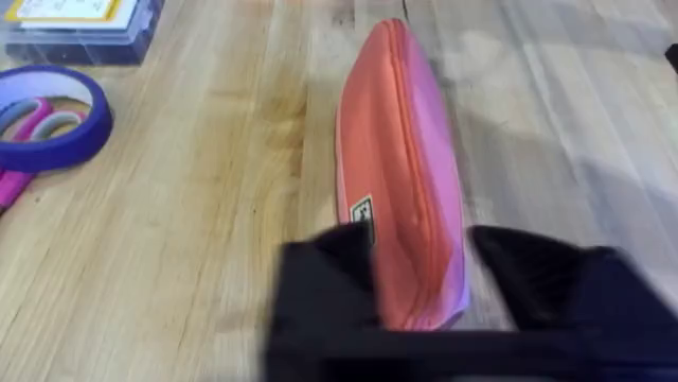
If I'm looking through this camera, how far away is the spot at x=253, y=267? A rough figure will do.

The distance from the camera to the spot at x=253, y=267 is 266 mm.

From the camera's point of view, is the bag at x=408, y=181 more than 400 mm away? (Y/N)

N.

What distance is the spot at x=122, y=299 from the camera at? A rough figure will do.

The picture puts the spot at x=122, y=299 at a depth of 251 mm.

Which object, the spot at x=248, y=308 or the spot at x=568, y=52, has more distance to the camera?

Given the spot at x=248, y=308 and the spot at x=568, y=52, the farther one from the lens is the spot at x=568, y=52.

